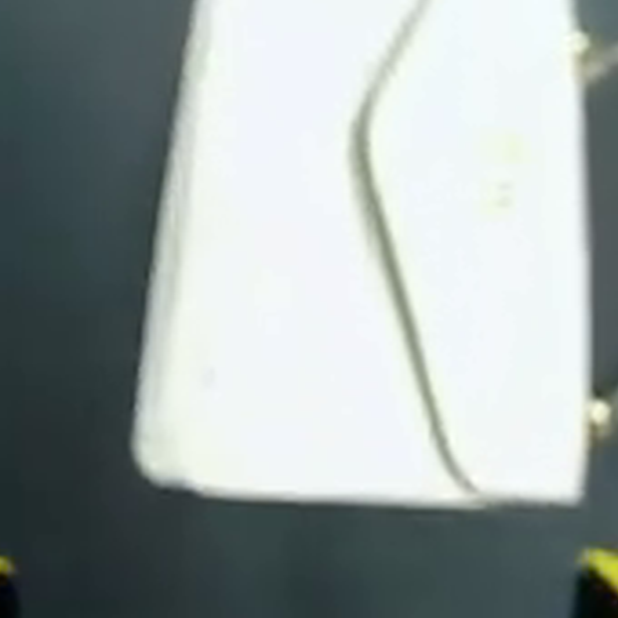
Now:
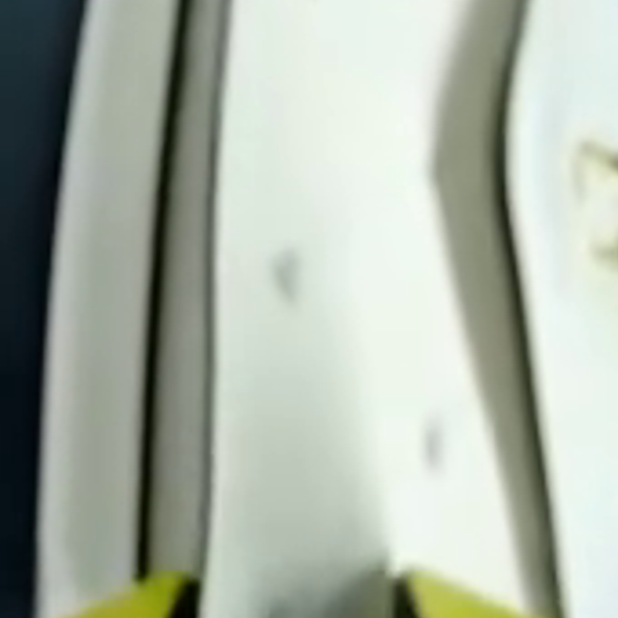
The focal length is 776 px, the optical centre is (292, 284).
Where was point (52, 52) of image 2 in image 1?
[166, 126]
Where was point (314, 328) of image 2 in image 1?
[258, 246]
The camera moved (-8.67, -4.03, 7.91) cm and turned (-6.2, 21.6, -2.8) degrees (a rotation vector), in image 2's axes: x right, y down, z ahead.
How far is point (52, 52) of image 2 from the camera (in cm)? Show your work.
Same point in image 1: (166, 126)
Lens distortion: too large to triangulate
Estimated depth ≈ 14.6 cm
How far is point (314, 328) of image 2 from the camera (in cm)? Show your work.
Same point in image 1: (258, 246)
Lens distortion: small
Corrected for the turn = (258, 246) rotated by (6.2, -21.6, 2.8) degrees = (-53, 143)
Disparity in x = -53 - 314 = -367 px
Pixels from centre = -53 - 292 = -345 px
Depth = (focal length * move right - pixels from centre * move ahead) / disparity = (776 * (-8.67) - (-345) * 7.91) / (-367) = (-6727.92 - (-2728.95)) / (-367) = -3998.97 / (-367) = 10.9 cm
